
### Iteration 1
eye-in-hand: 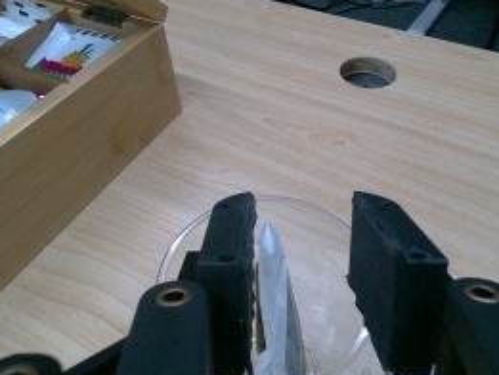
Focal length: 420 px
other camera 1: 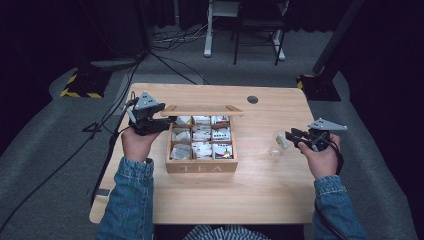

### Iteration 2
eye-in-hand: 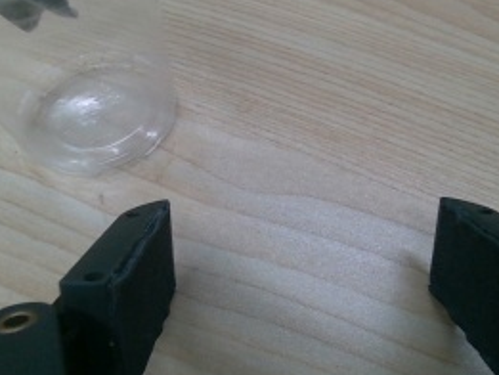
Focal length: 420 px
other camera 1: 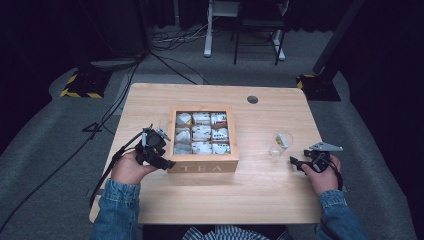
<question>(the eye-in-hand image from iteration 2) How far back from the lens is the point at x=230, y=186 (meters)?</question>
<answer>0.120</answer>
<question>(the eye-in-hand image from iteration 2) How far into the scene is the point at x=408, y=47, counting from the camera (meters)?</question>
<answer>0.150</answer>
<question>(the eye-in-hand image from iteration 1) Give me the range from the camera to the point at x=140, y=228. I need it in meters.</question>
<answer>0.266</answer>
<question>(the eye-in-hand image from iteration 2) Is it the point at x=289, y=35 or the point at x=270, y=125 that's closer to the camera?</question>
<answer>point at x=270, y=125</answer>
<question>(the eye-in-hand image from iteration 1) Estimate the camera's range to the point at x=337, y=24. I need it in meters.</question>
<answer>0.427</answer>
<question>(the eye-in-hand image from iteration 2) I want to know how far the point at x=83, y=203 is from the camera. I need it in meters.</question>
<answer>0.119</answer>
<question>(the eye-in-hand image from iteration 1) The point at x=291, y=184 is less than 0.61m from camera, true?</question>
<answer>yes</answer>
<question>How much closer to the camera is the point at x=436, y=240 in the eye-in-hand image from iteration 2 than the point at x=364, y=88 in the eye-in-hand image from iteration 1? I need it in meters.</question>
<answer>0.266</answer>
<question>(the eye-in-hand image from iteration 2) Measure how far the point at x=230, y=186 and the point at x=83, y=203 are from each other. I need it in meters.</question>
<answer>0.042</answer>
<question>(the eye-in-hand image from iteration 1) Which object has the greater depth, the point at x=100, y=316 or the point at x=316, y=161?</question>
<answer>point at x=316, y=161</answer>
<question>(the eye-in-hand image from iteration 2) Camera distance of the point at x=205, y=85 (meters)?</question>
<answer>0.142</answer>
